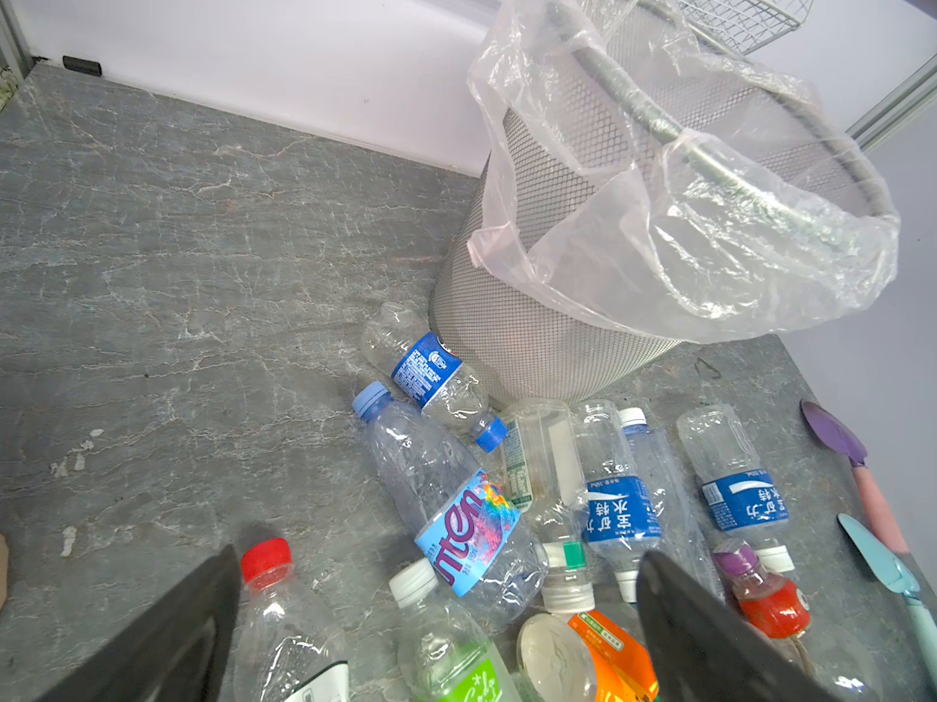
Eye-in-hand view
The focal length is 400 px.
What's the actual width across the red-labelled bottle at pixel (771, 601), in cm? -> approx. 4.5 cm
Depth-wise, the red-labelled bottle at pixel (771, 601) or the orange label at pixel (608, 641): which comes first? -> the orange label
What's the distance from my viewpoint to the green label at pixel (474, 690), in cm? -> approx. 24.6 cm
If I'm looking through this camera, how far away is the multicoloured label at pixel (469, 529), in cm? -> approx. 30.1 cm
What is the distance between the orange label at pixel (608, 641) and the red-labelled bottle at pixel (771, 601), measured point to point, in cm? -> approx. 19.2 cm
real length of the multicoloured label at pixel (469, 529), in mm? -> approx. 77 mm
